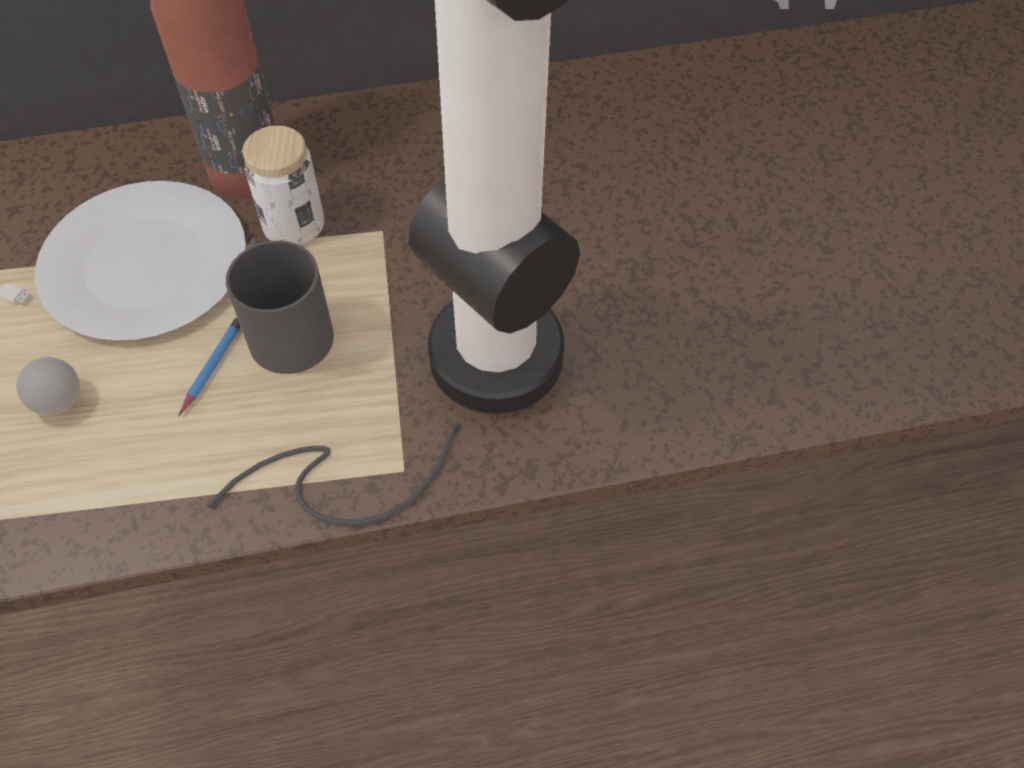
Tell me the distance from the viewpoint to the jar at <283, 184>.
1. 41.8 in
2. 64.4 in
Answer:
1
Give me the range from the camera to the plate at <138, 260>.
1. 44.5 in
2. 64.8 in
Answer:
1
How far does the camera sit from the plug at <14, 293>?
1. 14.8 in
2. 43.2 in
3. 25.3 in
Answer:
2
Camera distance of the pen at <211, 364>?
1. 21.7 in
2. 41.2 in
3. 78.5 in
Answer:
2
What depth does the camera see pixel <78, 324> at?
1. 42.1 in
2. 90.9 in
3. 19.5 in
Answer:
1
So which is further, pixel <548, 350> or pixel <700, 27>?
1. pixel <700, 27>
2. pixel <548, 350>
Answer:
1
